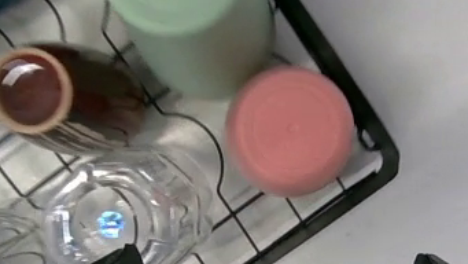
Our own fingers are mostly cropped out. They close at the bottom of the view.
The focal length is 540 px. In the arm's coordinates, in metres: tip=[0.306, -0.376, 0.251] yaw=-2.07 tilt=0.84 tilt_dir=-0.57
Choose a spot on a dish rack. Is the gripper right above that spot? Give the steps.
Dish rack: pixel (384, 157)
Spot straight below the gripper: (265, 210)
Gap right in the picture ≈ 0.076 m
Gap up in the picture ≈ 0.037 m
Picture right, in the arm's axes = (cos(yaw), sin(yaw)) = (cos(-2.07), sin(-2.07)) = (-0.479, -0.878)
Picture up, in the arm's axes = (-sin(yaw), cos(yaw)) = (0.878, -0.479)
Move = gap right · picture right + gap up · picture up = 0.076 · (-0.479, -0.878) + 0.037 · (0.878, -0.479) = (-0.004, -0.084) m
Target = tip + move = (0.306, -0.376) + (-0.004, -0.084) = (0.302, -0.460) m
Distance to move = √((-0.004)² + (-0.084)²) = 0.084 m
Lined up (within 0.02 m)? 0.084 ≥ 0.02, so no
